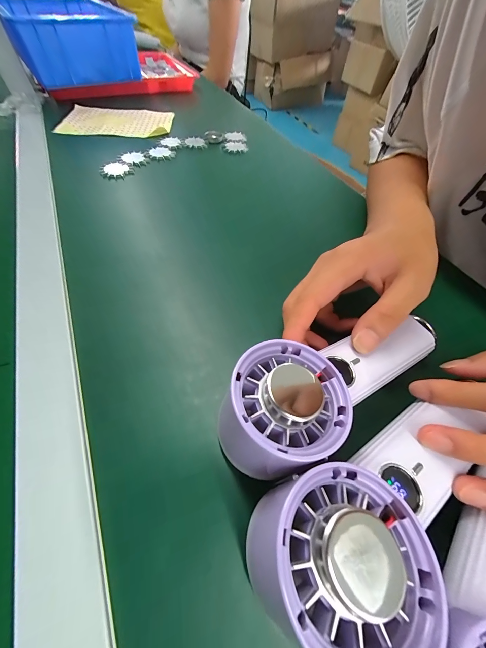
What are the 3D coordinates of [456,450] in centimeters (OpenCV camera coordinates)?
(11.2, 6.6, 13.1)

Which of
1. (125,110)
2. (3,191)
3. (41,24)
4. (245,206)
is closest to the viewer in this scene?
(41,24)

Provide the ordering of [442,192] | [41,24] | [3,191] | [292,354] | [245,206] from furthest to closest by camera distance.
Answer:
[3,191] → [245,206] → [41,24] → [442,192] → [292,354]

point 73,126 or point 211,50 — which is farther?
point 211,50

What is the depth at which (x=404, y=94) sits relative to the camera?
26.5cm

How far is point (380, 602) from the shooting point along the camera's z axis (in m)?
0.083

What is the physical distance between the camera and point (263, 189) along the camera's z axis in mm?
655

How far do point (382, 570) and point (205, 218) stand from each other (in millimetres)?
676

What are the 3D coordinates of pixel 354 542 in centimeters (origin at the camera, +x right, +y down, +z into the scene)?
(4.1, 8.1, 9.2)

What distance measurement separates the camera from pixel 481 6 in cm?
16.5

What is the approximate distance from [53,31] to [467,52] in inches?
22.24

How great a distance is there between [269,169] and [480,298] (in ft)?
1.758

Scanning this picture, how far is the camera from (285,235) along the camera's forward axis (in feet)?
2.657

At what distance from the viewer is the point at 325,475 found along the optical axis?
0.114 metres

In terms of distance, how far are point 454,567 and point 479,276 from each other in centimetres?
29.9

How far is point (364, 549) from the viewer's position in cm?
9.2

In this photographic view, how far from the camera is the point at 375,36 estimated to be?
1.543 metres

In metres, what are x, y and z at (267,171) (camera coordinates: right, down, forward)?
(0.059, -0.375, 0.615)

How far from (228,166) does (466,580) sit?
63.0cm

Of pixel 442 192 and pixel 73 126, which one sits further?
pixel 73 126

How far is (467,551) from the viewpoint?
0.393 ft

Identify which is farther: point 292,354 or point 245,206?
point 245,206

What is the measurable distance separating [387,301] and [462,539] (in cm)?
13.1
